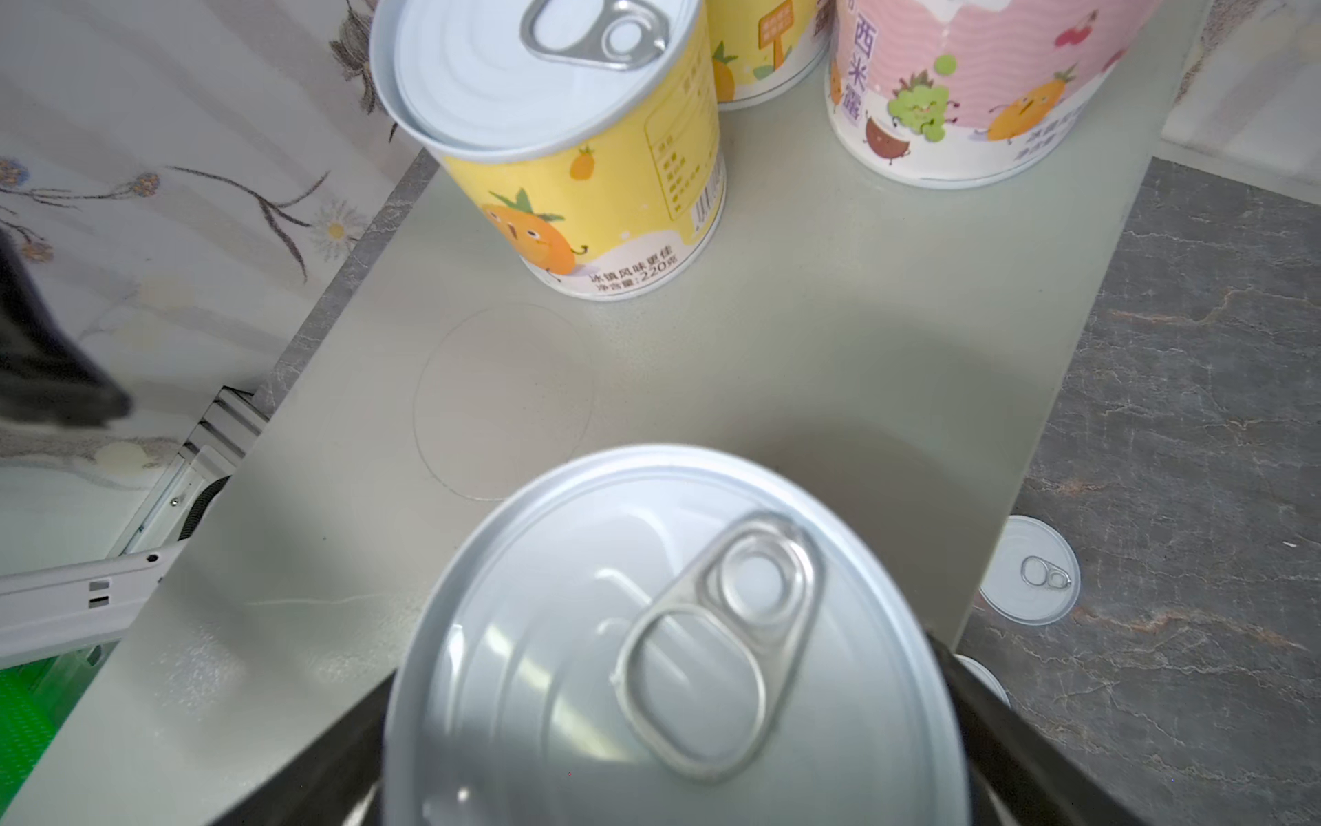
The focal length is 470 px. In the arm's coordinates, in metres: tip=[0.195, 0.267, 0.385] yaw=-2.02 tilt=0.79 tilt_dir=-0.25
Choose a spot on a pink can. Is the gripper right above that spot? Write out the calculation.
Pink can: at (960, 84)
Going straight down, the gripper lands at: (694, 639)
Error right in the picture: about 0.071 m
Error up in the picture: about 0.119 m
Picture right, in the arm's axes = (cos(yaw), sin(yaw)) = (cos(-2.02), sin(-2.02)) = (-0.434, -0.901)
Picture up, in the arm's axes = (-sin(yaw), cos(yaw)) = (0.901, -0.434)
Move = error right * picture right + error up * picture up = 0.071 * (-0.434, -0.901) + 0.119 * (0.901, -0.434) = (0.076, -0.116) m
New position = tip + move = (0.195, 0.267) + (0.076, -0.116) = (0.271, 0.151) m
Distance to move = sqrt(0.076^2 + (-0.116)^2) = 0.139 m
Lined up (within 0.02 m)? 0.139 >= 0.02, so no
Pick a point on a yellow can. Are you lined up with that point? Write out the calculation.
Yellow can: at (566, 124)
Going straight down, the gripper lands at: (694, 639)
Error right in the picture: about -0.015 m
Error up in the picture: about 0.098 m
Picture right, in the arm's axes = (cos(yaw), sin(yaw)) = (cos(-2.02), sin(-2.02)) = (-0.434, -0.901)
Picture up, in the arm's axes = (-sin(yaw), cos(yaw)) = (0.901, -0.434)
Move = error right * picture right + error up * picture up = -0.015 * (-0.434, -0.901) + 0.098 * (0.901, -0.434) = (0.095, -0.029) m
New position = tip + move = (0.195, 0.267) + (0.095, -0.029) = (0.290, 0.238) m
Distance to move = sqrt(0.095^2 + (-0.029)^2) = 0.099 m
Lined up (within 0.02 m)? 0.099 >= 0.02, so no
